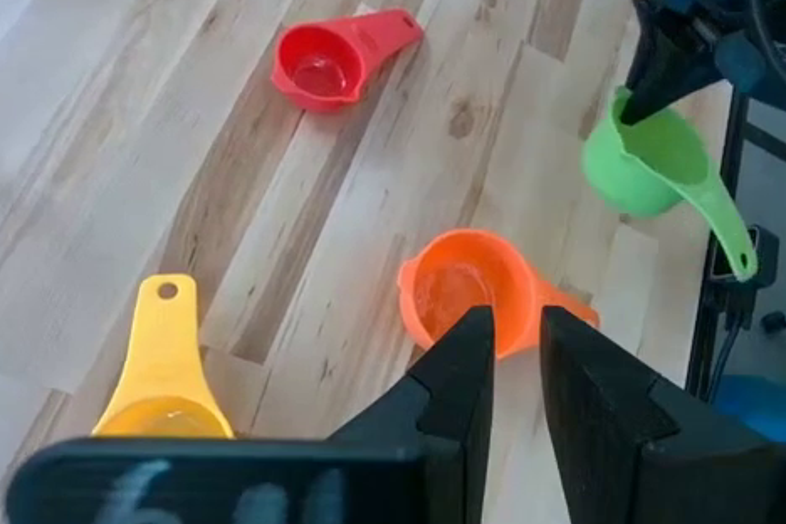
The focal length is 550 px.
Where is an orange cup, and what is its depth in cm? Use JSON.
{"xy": [467, 272], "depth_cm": 39.6}
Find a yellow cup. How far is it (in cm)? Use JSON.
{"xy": [162, 403], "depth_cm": 28.7}
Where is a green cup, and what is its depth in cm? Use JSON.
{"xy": [647, 165], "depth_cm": 40.9}
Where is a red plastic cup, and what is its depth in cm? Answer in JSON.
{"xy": [333, 51], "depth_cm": 39.3}
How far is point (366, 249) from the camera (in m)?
0.385
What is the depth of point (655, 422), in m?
0.063
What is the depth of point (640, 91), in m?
0.365
